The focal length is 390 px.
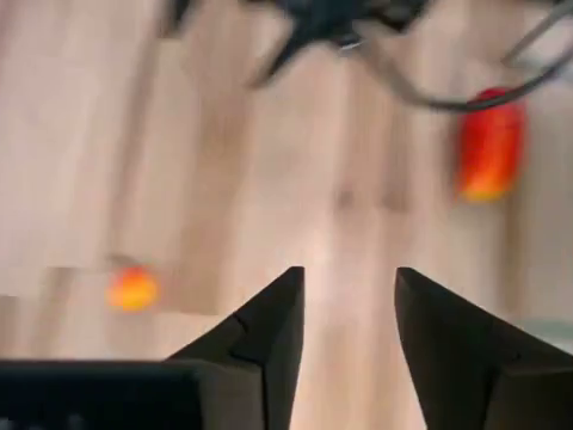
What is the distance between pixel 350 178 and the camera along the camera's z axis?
1.205 feet

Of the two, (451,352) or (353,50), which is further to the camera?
(353,50)

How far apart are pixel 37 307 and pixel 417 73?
0.40 metres

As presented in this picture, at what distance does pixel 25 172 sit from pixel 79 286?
3.92 inches

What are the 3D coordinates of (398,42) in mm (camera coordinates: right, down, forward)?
(119, -183, 404)

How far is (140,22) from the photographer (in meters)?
0.36

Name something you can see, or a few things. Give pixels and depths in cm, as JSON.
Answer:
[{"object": "orange fruit", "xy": [131, 288], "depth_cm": 31.1}]

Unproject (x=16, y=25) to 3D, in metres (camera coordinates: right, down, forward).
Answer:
(-0.224, -0.157, 0.340)

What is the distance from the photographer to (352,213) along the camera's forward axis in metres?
0.36

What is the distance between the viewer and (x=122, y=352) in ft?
1.01

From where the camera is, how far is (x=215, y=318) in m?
0.33

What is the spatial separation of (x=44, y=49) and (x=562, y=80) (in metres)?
0.54

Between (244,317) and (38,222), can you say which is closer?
(244,317)

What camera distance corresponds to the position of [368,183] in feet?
1.21

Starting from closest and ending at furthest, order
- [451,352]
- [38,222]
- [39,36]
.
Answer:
[451,352] < [38,222] < [39,36]

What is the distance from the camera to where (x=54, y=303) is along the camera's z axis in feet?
1.01

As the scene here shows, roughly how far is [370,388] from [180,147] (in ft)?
0.88

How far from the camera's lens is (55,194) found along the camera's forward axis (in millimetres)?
321
